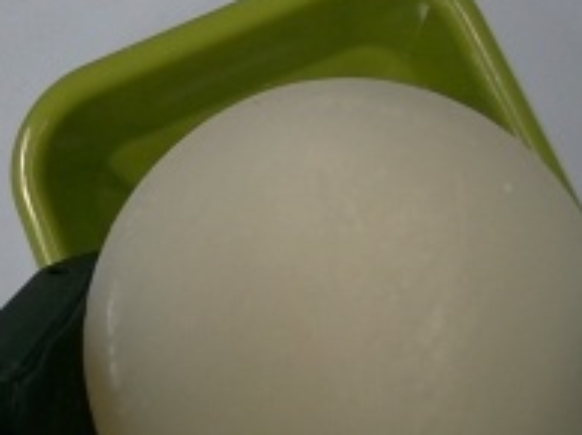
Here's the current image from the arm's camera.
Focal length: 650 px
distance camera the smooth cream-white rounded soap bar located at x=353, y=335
2.7 in.
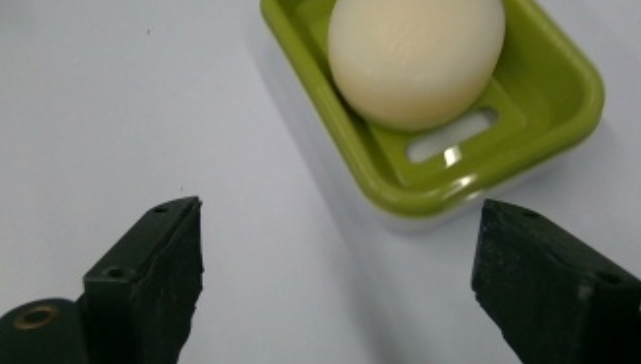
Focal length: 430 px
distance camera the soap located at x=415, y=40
6.0 in.
